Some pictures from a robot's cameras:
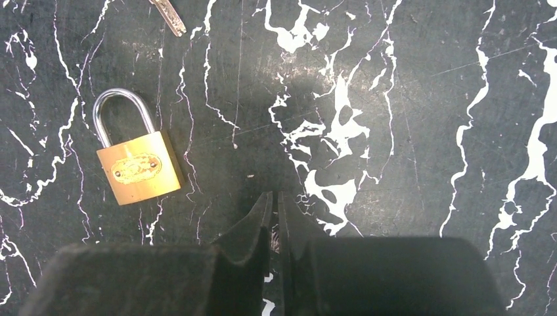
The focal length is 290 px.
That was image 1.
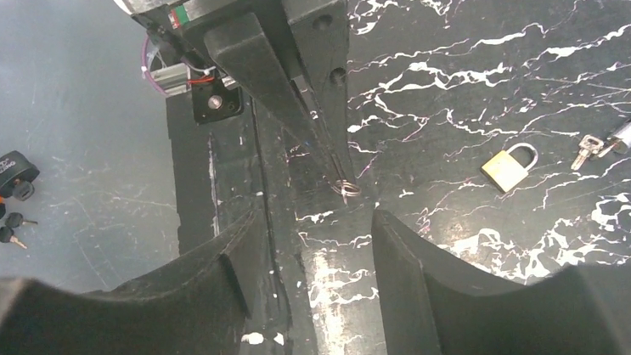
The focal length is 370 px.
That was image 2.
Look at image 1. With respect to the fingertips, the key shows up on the left side of the frame.
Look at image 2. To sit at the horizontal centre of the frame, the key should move left.
